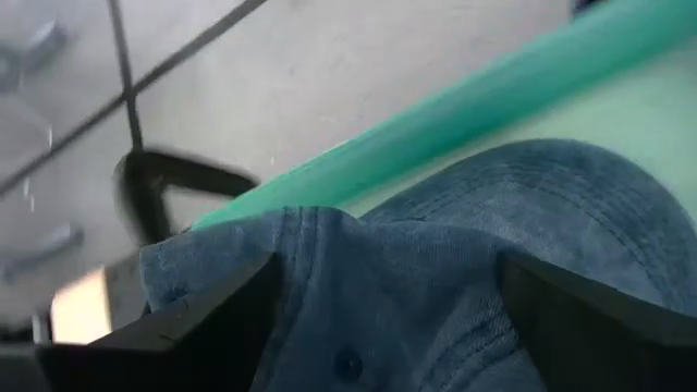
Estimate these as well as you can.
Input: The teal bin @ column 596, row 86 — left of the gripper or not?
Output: No
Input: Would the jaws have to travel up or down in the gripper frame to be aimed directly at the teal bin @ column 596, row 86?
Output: Up
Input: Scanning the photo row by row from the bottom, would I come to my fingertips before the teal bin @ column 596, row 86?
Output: Yes
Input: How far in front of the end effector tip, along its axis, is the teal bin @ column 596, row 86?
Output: 7.5 cm
